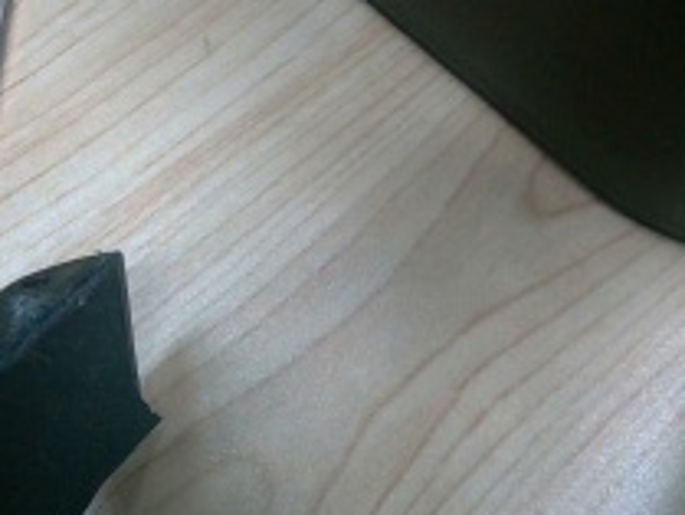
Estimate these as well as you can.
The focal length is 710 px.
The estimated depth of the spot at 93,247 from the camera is 4.3 in.
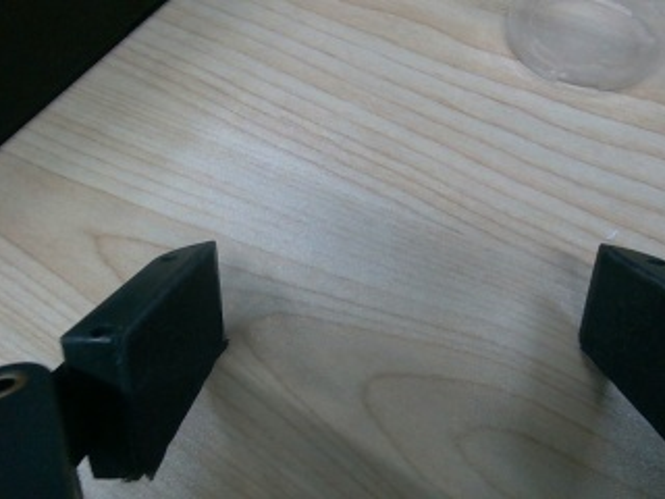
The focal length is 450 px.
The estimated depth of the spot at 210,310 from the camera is 3.3 in.
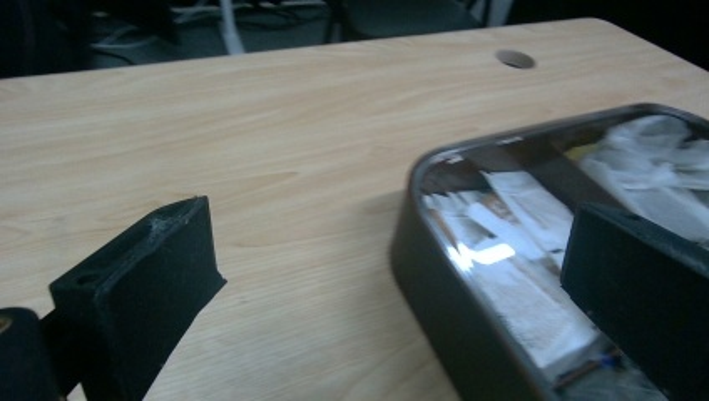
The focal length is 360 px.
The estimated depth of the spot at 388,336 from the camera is 7.8 in.
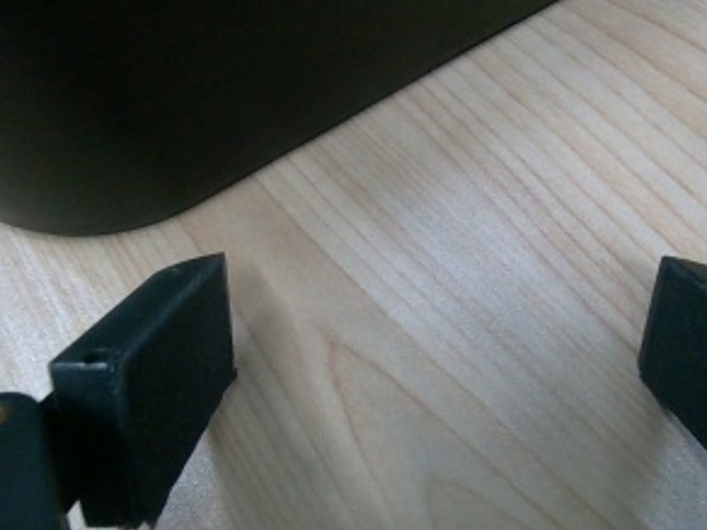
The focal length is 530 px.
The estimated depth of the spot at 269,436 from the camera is 3.8 in.
